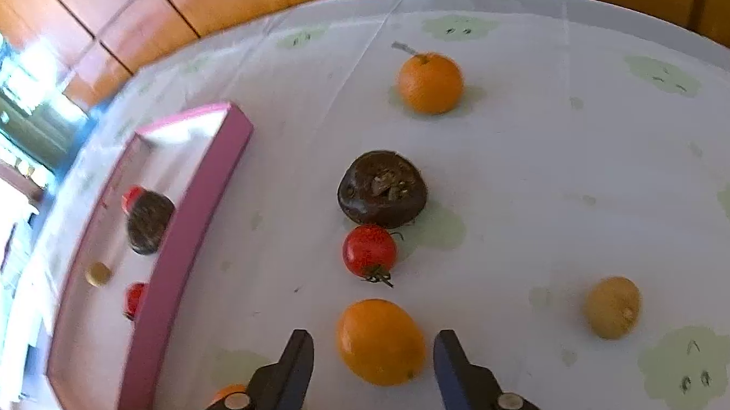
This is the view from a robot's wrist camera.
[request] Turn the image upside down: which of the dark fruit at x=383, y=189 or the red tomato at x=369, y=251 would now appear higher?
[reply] the red tomato
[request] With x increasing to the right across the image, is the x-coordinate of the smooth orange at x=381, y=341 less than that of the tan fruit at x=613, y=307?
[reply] yes
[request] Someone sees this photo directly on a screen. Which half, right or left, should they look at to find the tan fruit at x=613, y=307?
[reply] right
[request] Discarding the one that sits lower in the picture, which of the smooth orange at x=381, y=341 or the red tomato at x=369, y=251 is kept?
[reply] the red tomato
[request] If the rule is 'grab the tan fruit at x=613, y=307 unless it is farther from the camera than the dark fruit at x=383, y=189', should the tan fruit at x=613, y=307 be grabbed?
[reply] yes
